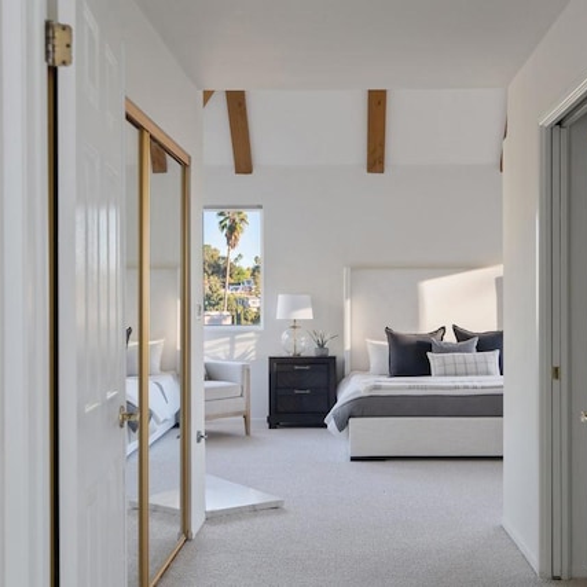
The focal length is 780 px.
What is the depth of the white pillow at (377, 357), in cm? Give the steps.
Endpoints: (376, 339), (380, 375)
Real size ≈ 34.9 cm
Size in the image = sqrt((380 - 376)^2 + (375 - 339)^2) = 36 px
Depth = focal length * real size / size in the image = 780 * 34.9 / 36 = 756.2 cm
